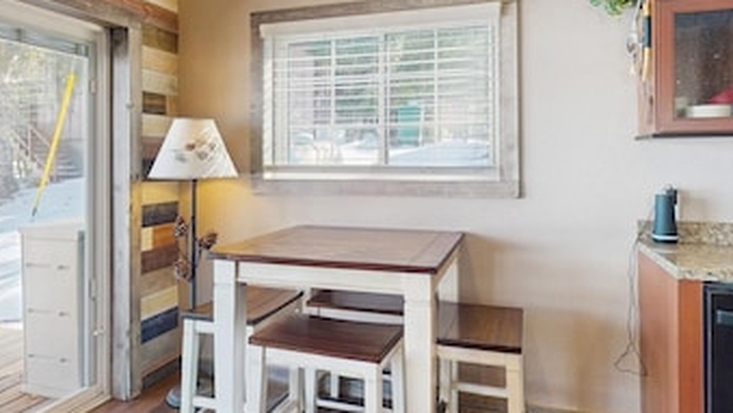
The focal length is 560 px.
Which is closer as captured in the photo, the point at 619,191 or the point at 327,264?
the point at 327,264

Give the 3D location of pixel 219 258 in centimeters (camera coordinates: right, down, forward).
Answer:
(-56, 19, 213)

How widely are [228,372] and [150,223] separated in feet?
3.95

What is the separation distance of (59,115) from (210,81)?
0.85 metres

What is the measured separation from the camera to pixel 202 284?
10.9ft

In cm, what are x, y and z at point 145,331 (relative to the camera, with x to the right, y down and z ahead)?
(-121, 67, 309)

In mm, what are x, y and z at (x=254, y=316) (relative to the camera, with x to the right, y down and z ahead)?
(-474, 449, 2360)

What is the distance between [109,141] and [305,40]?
1.18 m

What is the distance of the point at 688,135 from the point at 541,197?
686mm

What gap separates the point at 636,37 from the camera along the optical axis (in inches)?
93.3

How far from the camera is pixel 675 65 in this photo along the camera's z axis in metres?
2.16

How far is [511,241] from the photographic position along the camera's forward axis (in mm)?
2768

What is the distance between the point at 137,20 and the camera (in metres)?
2.87

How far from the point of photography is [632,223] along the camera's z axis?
261 centimetres

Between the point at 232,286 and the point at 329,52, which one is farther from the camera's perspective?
the point at 329,52

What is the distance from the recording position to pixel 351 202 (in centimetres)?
301

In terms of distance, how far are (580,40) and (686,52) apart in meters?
0.52

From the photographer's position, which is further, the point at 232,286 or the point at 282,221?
the point at 282,221

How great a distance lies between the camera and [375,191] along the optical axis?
9.66 ft

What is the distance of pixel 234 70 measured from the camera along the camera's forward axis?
315cm

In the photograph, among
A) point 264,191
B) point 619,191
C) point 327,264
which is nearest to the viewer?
point 327,264

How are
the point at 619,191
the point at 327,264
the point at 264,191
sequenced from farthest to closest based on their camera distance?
the point at 264,191 > the point at 619,191 > the point at 327,264

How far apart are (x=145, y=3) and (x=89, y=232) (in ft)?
4.18
